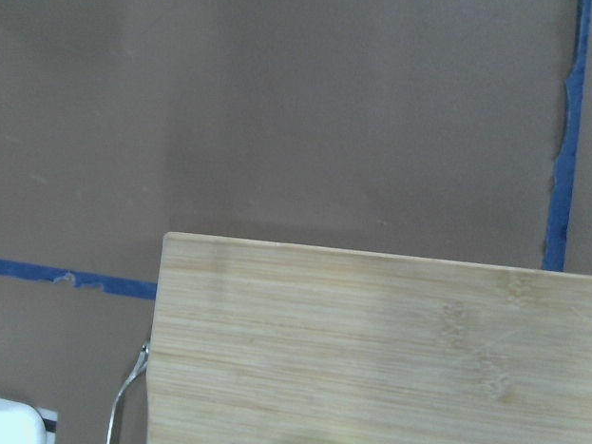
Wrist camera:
Between the surface at <127, 224> and the surface at <452, 403>, the one lying at greater depth is the surface at <127, 224>.
Between the surface at <566, 48> and the surface at <5, 62>, the one that comes first in depth is the surface at <566, 48>.
The scene depth at the surface at <492, 240> is 236 millimetres.
The distance between the lens and the surface at <122, 176> is 267 millimetres.
The scene depth at the surface at <322, 49> is 252 millimetres.
From the surface at <322, 49> to the surface at <492, 240> it is 142 millimetres.
The actual distance between the surface at <122, 176> and the surface at <452, 403> is close to 226 millimetres.
